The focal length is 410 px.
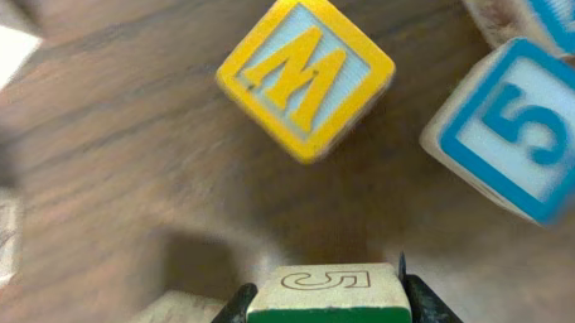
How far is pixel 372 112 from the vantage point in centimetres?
12.0

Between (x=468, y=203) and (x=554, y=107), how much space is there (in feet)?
0.14

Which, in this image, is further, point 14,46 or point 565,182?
point 14,46

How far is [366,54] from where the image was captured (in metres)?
0.09

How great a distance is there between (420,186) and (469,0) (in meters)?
0.05

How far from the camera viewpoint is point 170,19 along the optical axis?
13.1 cm

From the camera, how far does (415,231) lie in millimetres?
119

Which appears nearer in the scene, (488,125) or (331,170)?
(488,125)

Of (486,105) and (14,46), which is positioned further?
(14,46)

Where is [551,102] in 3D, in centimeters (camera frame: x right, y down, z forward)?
(5.6, -1.2, 8.2)

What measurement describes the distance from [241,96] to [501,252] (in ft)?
0.28

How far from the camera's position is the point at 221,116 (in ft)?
0.42

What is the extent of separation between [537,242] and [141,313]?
0.12 metres

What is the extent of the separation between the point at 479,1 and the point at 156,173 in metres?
0.11

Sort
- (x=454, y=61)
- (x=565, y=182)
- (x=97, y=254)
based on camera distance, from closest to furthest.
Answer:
(x=565, y=182) → (x=454, y=61) → (x=97, y=254)

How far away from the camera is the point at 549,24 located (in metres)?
0.08

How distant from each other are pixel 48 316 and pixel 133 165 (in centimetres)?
6.0

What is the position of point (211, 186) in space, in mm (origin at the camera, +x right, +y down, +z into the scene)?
(-24, 8, 130)

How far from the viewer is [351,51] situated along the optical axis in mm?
90

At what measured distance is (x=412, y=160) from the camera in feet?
0.39

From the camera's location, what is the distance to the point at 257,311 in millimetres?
78

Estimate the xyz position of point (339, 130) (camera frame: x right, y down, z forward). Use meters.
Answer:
(0.012, -0.007, 0.091)

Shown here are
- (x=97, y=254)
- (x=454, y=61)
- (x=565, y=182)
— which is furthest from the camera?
(x=97, y=254)
